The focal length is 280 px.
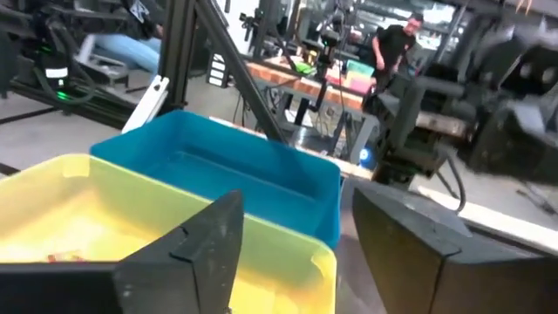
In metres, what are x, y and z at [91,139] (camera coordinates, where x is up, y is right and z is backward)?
(0.022, -0.272, -0.411)

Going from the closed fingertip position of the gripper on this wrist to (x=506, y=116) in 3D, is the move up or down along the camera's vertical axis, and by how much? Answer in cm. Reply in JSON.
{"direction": "up", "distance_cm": 4.7}

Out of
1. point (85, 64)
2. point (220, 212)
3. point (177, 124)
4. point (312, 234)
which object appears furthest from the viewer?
point (85, 64)

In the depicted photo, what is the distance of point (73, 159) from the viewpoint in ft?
0.830

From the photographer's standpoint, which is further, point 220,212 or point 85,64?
point 85,64

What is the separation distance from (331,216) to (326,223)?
14 mm

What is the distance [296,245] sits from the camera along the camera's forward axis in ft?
0.793

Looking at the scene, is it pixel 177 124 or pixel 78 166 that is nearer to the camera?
pixel 78 166

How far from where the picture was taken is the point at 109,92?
0.522m

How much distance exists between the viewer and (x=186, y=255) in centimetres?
6.0

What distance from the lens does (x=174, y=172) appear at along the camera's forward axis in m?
0.391

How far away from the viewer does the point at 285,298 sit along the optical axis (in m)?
0.259

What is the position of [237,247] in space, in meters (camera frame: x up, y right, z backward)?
(-0.030, -0.013, -0.093)

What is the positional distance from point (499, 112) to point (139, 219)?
0.317 metres

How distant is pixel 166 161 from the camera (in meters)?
0.407

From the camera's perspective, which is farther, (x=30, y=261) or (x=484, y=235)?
(x=484, y=235)

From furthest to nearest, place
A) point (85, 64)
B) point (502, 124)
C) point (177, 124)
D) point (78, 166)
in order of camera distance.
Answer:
point (85, 64), point (177, 124), point (78, 166), point (502, 124)

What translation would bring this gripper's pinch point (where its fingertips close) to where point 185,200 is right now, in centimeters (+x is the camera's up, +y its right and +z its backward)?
(-2.1, -9.2, -14.1)

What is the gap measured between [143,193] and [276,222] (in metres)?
0.162

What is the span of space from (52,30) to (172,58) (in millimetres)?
208

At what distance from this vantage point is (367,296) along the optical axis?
0.952 feet

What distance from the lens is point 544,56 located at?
22.1 cm

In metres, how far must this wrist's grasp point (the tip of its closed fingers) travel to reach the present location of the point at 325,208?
0.280

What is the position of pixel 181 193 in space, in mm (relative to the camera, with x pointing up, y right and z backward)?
(-33, -84, -249)

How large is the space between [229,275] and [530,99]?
0.933 feet

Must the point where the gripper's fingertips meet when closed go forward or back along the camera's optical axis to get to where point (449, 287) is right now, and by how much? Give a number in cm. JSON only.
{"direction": "back", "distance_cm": 4.7}

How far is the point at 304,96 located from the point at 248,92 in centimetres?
102.1
